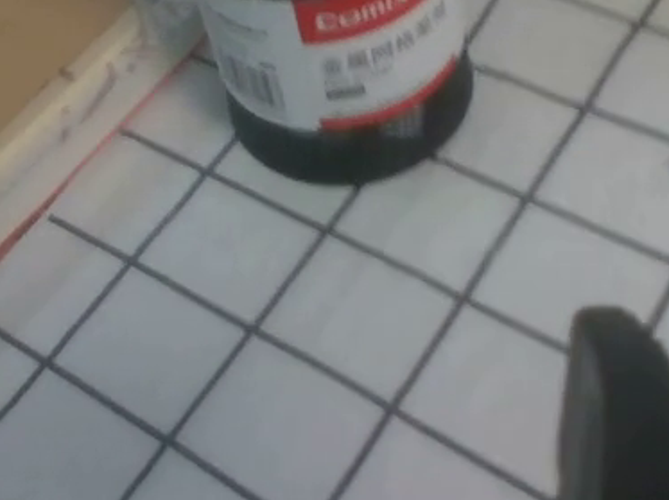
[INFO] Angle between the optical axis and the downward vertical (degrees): 34
